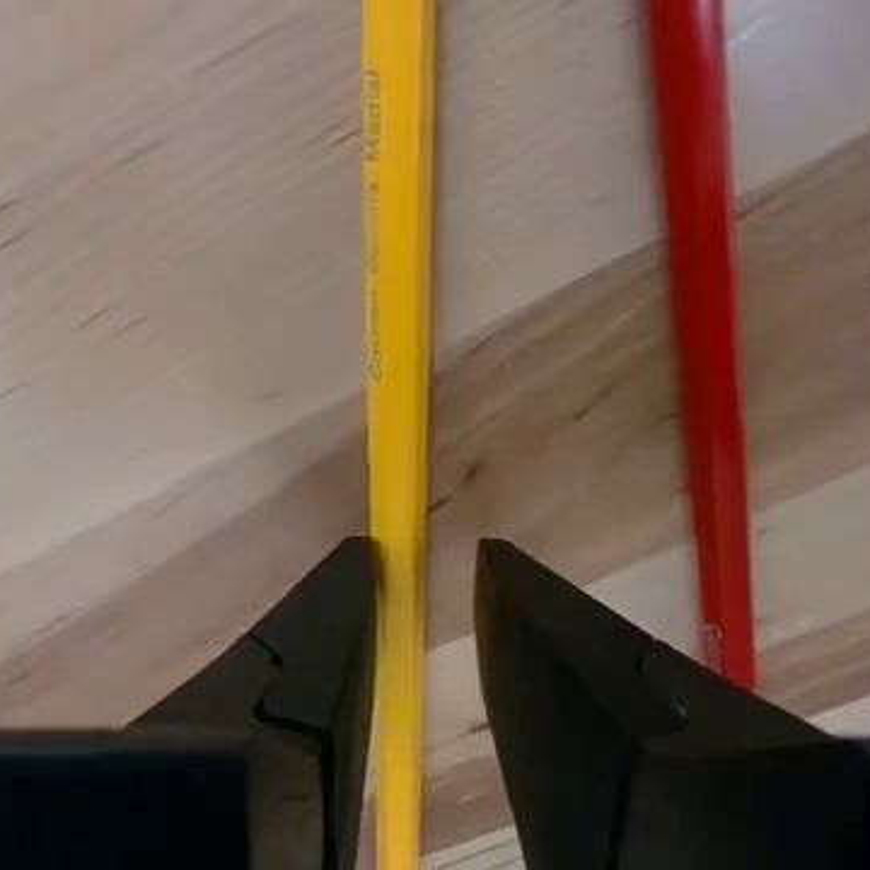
alignment move for the yellow pencil seen at (390, 327)? Answer in centimetres. Reply in plain English.
0.7 centimeters to the left and 3.6 centimeters up, then it's aligned.

Where's the thin red pencil seen at (716, 436) relative to the claw, left or right? Answer in a sentence.
I'd say right.

Which way, up or down in its own camera frame, should the end effector shift to point directly at the thin red pencil seen at (716, 436)? Answer in a sentence.
It's up.

